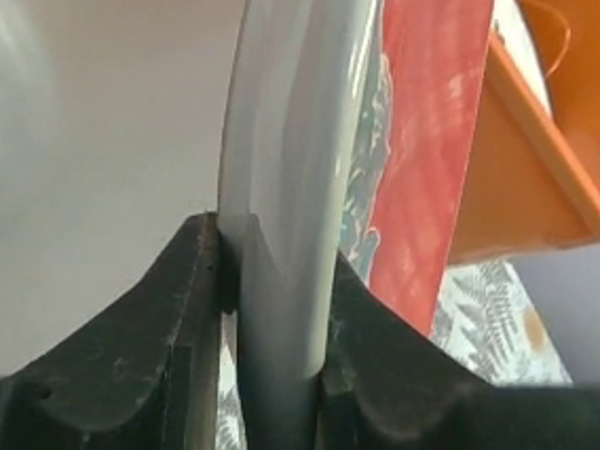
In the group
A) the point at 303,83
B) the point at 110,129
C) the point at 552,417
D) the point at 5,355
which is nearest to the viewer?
the point at 552,417

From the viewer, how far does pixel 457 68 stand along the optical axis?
19.9cm

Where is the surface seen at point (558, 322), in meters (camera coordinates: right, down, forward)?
(0.244, 0.090, 0.804)

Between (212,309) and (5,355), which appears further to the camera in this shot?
(5,355)

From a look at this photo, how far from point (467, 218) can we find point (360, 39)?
0.339 metres

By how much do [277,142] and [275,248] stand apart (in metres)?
0.014

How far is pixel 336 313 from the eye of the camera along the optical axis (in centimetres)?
9.9

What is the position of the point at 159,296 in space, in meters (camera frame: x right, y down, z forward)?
(-0.017, 0.009, 0.104)

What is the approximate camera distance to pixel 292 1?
0.366ft

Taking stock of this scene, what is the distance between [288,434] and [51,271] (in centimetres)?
25.5

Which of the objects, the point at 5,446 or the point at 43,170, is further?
the point at 43,170

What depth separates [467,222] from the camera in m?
0.439

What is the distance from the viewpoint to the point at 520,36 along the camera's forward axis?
566 mm

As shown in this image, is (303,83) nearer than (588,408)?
No

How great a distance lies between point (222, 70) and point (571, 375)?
2.050 ft

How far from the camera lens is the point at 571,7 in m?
0.602

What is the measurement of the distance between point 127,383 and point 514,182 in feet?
1.144

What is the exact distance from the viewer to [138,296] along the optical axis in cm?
10.4

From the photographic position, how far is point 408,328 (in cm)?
9.6

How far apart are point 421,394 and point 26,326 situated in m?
0.277

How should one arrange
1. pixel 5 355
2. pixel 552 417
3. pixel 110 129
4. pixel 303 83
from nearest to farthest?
1. pixel 552 417
2. pixel 303 83
3. pixel 5 355
4. pixel 110 129

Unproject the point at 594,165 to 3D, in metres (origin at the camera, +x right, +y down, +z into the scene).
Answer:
(0.184, -0.038, 0.523)

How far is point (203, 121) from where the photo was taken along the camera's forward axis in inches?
12.74
